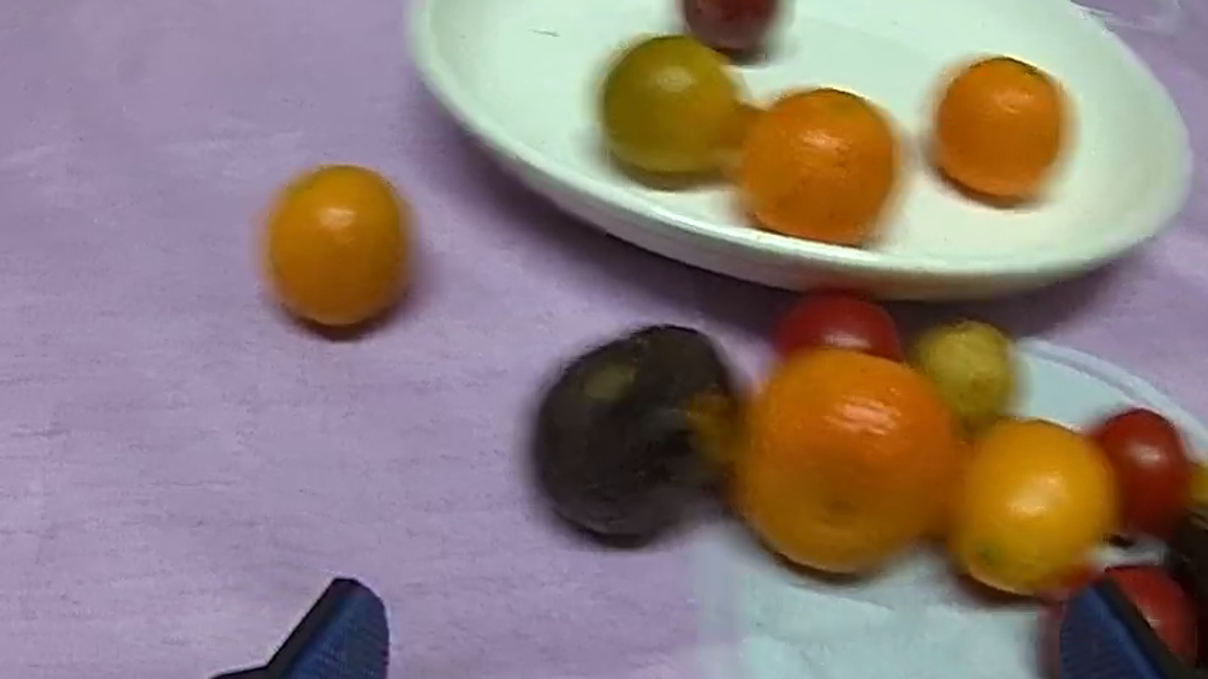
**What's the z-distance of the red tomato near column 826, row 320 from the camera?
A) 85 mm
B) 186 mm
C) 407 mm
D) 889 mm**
B) 186 mm

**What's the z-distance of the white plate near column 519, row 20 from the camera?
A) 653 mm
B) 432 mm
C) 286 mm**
C) 286 mm

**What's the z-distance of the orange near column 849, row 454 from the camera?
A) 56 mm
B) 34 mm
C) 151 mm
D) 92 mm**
C) 151 mm

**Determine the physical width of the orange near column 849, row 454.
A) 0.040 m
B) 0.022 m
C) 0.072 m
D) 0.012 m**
A) 0.040 m

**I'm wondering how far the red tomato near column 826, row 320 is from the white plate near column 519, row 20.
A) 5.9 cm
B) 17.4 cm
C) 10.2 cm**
B) 17.4 cm

